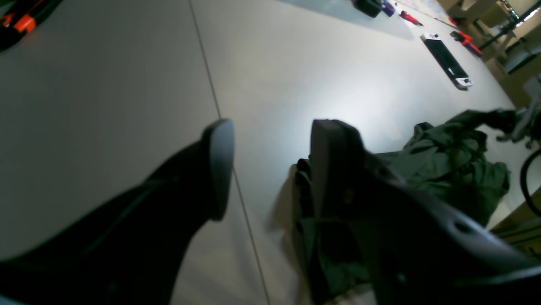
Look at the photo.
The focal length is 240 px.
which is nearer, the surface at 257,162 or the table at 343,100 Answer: The surface at 257,162, it seems.
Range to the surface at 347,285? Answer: The surface at 347,285 sits about 0.260 meters away.
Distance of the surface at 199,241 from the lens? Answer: The surface at 199,241 sits about 0.231 meters away.
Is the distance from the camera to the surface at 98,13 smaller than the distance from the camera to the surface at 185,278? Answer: no
